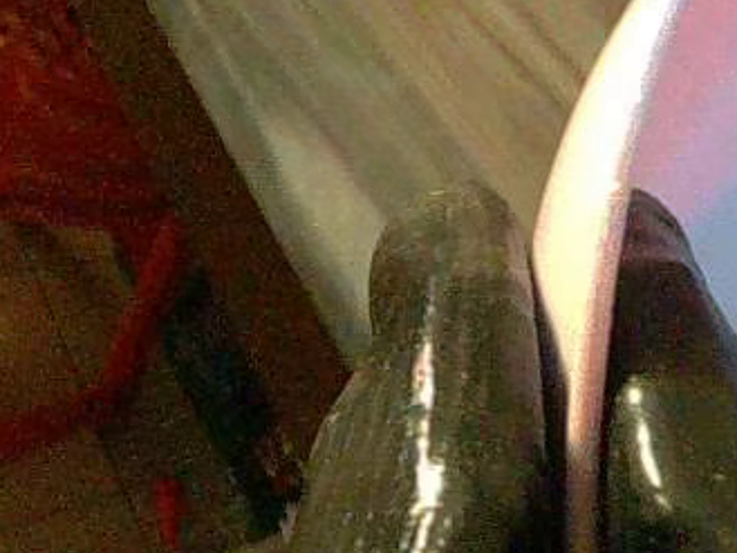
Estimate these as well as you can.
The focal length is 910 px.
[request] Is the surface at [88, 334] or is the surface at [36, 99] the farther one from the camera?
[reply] The surface at [88, 334].
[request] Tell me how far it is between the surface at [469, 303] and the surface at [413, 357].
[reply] Approx. 6 millimetres.
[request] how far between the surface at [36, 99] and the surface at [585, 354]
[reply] Approx. 542 millimetres.
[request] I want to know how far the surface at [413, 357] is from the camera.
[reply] Approx. 67 millimetres.
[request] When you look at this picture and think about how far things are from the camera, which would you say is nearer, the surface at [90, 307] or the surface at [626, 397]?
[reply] The surface at [626, 397].
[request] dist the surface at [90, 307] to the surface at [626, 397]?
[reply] Approx. 1034 millimetres.
